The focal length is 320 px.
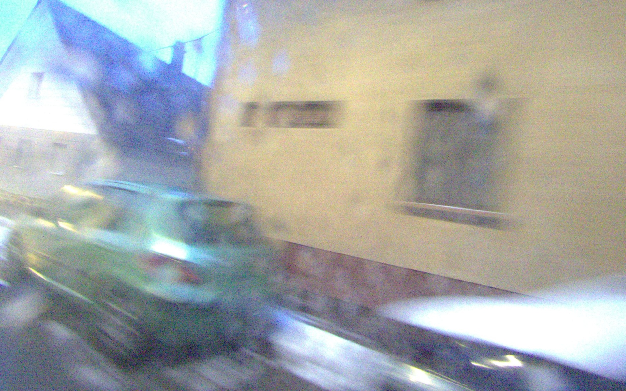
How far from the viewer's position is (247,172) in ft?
19.8

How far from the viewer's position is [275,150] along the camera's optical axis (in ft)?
18.9

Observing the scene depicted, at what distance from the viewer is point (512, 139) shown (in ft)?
13.7

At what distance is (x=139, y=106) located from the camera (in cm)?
1209

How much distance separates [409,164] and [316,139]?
5.23ft

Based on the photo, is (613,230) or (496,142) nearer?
(613,230)

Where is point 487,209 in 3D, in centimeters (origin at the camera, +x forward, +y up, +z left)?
(432, -6, -232)

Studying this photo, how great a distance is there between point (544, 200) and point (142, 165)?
11.4 m

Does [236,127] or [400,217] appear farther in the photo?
[236,127]

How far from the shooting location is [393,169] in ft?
15.7

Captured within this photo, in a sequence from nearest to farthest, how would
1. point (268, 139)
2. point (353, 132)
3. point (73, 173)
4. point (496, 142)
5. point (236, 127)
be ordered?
point (496, 142), point (353, 132), point (268, 139), point (236, 127), point (73, 173)

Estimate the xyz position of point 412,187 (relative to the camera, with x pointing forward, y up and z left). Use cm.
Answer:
(473, 24, -145)

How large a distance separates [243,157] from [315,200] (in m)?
1.76

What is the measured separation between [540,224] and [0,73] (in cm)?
1716

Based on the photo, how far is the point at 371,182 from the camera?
494 centimetres

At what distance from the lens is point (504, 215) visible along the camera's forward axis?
4.09 metres

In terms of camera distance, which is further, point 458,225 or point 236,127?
point 236,127

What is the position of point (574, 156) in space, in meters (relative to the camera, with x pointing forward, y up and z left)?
(3.79, 0.54, -3.07)

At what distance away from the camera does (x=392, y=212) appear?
4.76 metres

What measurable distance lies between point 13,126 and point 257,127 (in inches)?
433

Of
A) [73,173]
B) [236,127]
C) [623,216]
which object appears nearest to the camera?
[623,216]

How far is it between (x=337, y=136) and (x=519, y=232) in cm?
286

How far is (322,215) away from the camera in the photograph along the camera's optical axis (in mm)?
5274
